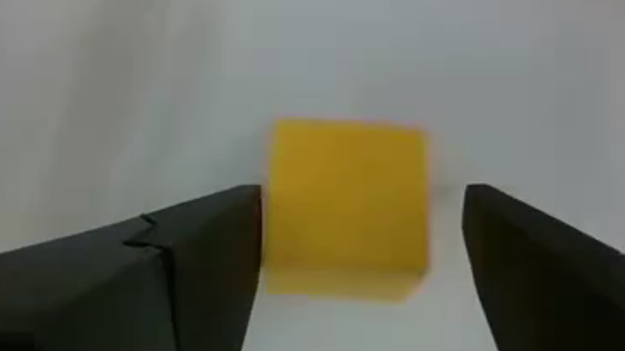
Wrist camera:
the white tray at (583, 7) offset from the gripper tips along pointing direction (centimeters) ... 4.8
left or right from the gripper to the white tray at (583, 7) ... right
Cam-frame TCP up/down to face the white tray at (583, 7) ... up
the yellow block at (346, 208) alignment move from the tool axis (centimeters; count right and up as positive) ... -0.4, +0.1
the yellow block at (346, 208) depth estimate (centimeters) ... 10.9
